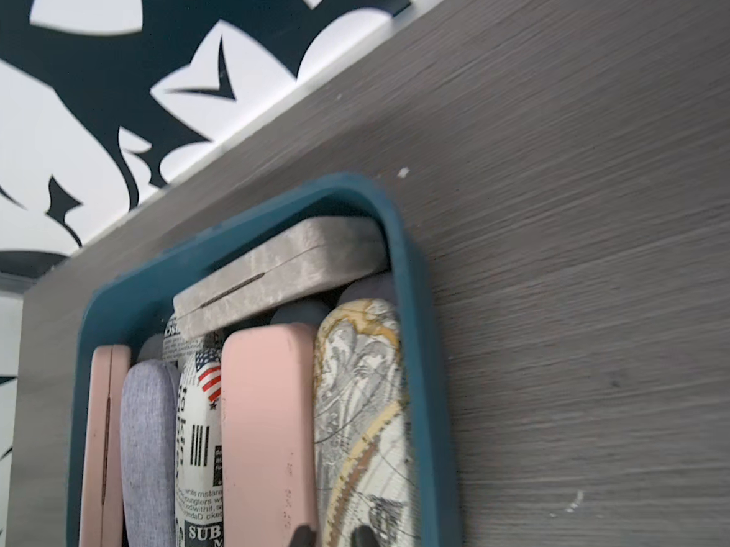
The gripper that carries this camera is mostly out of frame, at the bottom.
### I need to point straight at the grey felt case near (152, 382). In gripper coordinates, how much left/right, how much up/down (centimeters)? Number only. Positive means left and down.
(14.4, 10.0)

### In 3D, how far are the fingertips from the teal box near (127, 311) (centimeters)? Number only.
37.2

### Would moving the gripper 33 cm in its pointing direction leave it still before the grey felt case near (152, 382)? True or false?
False

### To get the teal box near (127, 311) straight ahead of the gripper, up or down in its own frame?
down

